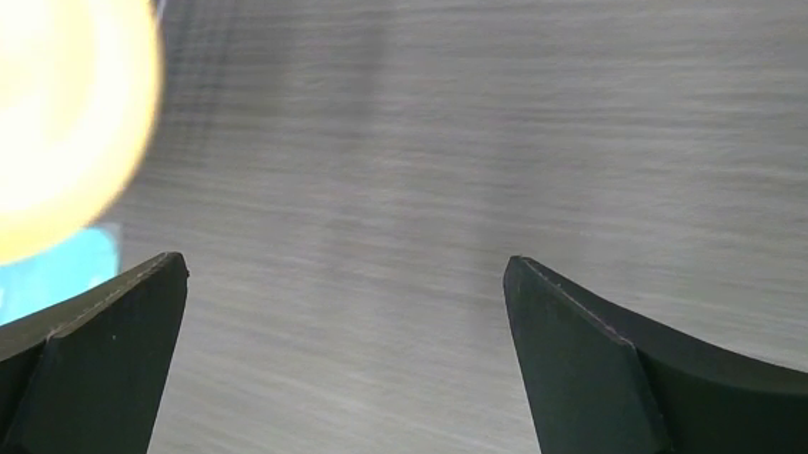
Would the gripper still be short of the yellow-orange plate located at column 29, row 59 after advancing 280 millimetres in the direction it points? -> No
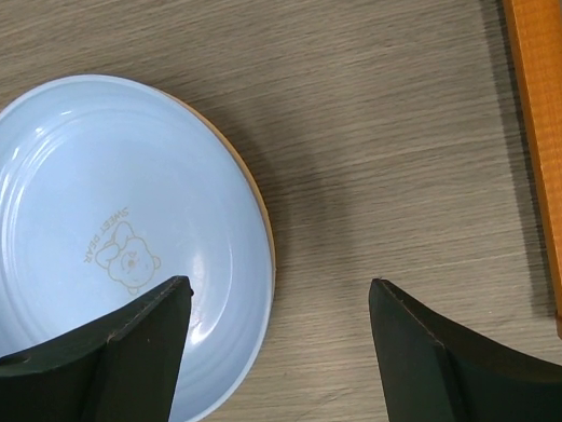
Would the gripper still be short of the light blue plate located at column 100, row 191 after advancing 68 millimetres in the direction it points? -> Yes
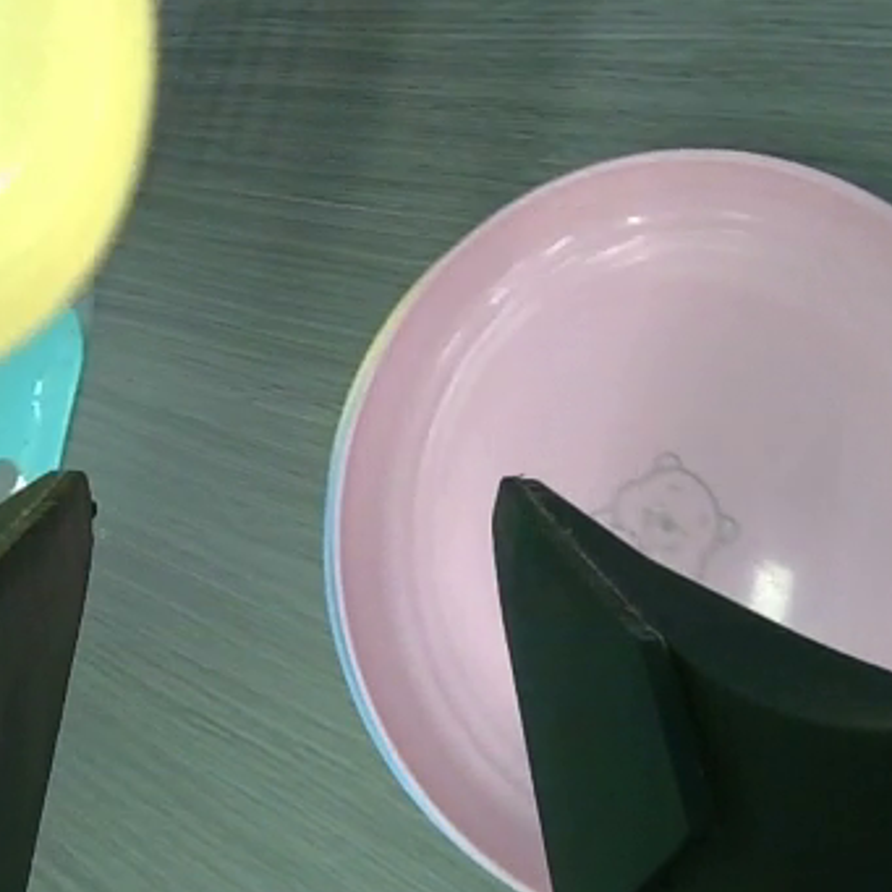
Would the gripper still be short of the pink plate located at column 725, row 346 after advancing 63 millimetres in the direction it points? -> Yes
